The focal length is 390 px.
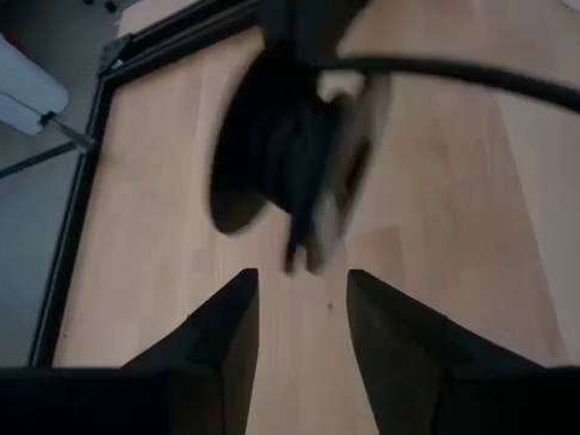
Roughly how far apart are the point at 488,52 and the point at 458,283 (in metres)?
0.195

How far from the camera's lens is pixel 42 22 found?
282.2 centimetres

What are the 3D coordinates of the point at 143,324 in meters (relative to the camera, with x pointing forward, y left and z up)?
(0.391, 0.151, -0.109)

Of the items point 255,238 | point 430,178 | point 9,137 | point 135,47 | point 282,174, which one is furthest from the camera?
point 9,137

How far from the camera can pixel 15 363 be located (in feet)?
5.214

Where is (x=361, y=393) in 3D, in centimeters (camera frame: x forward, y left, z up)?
(28.5, -5.2, -12.8)

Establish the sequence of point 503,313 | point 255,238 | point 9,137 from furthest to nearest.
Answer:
point 9,137
point 255,238
point 503,313

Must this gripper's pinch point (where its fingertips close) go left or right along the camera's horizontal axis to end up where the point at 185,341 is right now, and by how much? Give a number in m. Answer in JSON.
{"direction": "left", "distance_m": 0.022}

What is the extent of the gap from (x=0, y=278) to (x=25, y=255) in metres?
0.194

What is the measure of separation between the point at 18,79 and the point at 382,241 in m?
2.392

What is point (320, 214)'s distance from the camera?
0.116m

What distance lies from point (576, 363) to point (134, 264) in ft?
1.284

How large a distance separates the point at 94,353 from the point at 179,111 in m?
0.300

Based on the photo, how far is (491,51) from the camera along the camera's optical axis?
330 mm

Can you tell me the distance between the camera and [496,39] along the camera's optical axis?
1.090 feet

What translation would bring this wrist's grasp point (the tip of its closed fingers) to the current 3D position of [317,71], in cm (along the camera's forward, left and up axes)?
(2.1, -0.5, 6.8)

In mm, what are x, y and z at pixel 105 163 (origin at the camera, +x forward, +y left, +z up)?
(516, 250, 73)

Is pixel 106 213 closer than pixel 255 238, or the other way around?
pixel 255 238

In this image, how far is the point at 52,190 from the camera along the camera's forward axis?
6.395 ft

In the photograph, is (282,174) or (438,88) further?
(438,88)

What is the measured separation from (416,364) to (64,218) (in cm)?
51.2

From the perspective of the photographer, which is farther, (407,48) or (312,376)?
(407,48)

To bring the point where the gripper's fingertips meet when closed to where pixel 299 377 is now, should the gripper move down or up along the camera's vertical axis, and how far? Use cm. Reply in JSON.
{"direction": "down", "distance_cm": 10.6}

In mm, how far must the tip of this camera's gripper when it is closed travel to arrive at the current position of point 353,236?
221

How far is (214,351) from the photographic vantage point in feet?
0.204

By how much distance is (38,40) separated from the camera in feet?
8.972

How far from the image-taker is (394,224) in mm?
314
